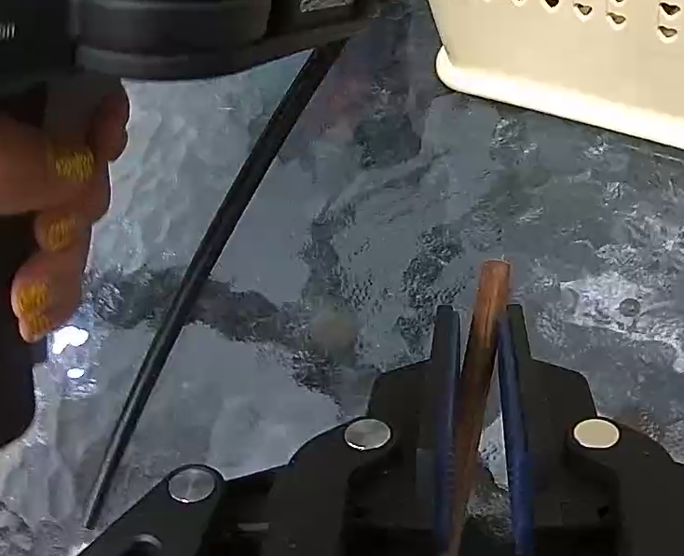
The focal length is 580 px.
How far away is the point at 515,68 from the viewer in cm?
15.2

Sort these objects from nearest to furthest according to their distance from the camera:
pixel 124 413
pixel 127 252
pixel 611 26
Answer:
pixel 611 26
pixel 124 413
pixel 127 252

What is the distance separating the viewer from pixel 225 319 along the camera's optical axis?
0.165 metres

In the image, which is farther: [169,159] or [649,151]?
[169,159]

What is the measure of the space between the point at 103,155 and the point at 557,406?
0.117 m

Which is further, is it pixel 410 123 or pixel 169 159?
pixel 169 159

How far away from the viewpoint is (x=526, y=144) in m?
0.156

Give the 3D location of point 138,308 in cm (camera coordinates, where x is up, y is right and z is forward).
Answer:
(-1.2, -6.6, 17.8)

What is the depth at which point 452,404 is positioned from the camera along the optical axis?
0.303ft

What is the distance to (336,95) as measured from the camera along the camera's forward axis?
7.51 inches

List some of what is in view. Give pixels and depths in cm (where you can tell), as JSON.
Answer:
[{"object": "brown chopstick", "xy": [467, 412]}, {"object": "black chopstick", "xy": [215, 244], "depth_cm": 17.9}]

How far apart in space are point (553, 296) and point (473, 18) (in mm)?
79

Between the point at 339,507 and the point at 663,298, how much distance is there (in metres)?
0.097

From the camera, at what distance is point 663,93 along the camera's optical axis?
12.7 centimetres

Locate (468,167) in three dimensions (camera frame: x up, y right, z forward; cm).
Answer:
(3.2, 3.6, 15.9)

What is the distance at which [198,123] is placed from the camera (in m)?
0.210

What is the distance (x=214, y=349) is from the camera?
162 mm

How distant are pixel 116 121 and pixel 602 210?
5.04 inches
